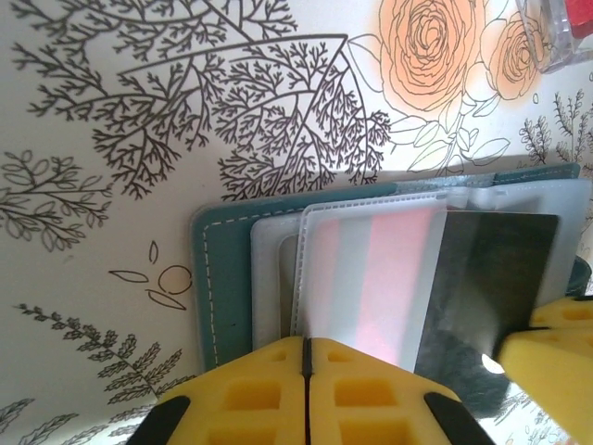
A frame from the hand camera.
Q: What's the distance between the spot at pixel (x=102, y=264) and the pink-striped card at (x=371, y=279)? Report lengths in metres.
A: 0.067 m
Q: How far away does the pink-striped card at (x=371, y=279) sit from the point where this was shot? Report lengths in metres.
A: 0.102 m
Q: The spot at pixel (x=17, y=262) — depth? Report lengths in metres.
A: 0.064 m
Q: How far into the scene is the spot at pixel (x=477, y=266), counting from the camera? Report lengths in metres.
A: 0.121 m
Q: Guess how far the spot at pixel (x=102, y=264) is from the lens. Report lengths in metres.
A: 0.072 m
